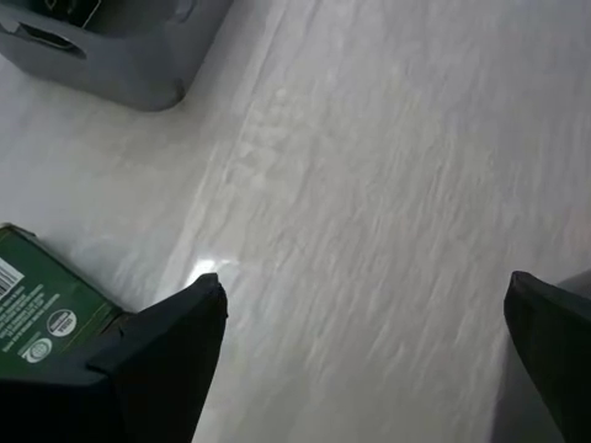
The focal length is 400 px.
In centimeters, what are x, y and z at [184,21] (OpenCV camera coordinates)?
(-6.6, -12.0, 24.5)

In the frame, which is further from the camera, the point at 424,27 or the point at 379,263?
the point at 424,27

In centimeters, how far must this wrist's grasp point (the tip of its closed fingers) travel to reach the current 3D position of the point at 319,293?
16.7

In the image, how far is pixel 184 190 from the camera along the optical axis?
28.8 centimetres

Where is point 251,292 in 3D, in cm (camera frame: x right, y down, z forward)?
(-2.9, 4.8, 27.0)

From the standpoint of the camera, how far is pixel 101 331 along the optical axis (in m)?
0.22

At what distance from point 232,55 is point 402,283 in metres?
0.22

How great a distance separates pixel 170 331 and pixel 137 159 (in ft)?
0.80

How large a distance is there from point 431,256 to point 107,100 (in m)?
0.27

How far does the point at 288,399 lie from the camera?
25.1 cm

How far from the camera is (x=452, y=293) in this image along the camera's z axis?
27.8 centimetres

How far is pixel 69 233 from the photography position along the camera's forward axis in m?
0.28

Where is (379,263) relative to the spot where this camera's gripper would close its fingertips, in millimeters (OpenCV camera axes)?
(41, 10, 173)

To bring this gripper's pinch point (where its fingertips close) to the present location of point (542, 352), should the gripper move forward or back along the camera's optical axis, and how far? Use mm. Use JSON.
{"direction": "back", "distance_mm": 23}

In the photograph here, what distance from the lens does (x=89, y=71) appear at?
262 mm

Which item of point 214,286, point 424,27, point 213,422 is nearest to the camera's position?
point 214,286

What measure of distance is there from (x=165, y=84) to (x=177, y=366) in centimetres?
23.4

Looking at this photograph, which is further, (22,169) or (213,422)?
(22,169)

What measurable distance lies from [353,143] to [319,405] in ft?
0.62

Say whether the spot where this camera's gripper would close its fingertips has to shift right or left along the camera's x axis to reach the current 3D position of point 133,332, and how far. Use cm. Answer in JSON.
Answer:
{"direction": "left", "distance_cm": 4.8}

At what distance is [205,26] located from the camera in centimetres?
29.2

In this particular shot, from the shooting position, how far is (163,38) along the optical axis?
22.8cm

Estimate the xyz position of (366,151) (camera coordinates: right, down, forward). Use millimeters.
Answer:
(55, -54, 307)

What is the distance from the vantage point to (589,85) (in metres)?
0.34

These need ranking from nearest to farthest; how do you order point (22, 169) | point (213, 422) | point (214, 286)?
point (214, 286) → point (213, 422) → point (22, 169)

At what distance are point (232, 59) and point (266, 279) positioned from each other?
0.585ft

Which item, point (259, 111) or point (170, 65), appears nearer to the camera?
point (170, 65)
